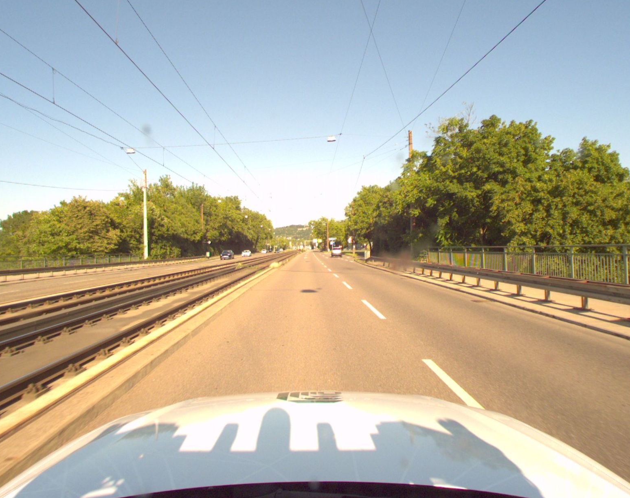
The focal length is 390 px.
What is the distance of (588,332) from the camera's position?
7.06 m

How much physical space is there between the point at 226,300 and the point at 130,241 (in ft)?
147

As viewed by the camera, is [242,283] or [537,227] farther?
[537,227]

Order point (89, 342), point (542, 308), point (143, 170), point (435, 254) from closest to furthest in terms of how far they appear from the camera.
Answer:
point (89, 342), point (542, 308), point (435, 254), point (143, 170)

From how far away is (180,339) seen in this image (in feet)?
19.5

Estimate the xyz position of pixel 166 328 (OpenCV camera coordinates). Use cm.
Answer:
(-252, 133, 666)

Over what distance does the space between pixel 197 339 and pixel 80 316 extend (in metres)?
4.07

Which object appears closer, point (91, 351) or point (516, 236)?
point (91, 351)

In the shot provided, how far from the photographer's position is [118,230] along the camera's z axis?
48260 millimetres

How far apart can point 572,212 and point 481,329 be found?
16782 millimetres

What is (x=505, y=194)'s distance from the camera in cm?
2316

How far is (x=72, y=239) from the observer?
132ft

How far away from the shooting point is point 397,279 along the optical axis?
18544 millimetres

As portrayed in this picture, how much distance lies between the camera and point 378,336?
6.65 m

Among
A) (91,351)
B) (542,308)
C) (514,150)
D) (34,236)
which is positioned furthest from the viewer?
(34,236)

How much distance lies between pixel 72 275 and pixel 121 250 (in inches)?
875

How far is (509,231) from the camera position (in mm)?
23031

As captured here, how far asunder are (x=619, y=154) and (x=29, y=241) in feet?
184

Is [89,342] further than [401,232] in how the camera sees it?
No

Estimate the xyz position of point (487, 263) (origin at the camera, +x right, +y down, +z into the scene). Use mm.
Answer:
(8939, 714, 20780)

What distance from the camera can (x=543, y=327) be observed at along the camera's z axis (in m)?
7.47

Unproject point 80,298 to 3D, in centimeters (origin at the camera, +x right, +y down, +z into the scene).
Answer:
(-770, 159, 1276)

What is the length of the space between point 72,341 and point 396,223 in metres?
37.4
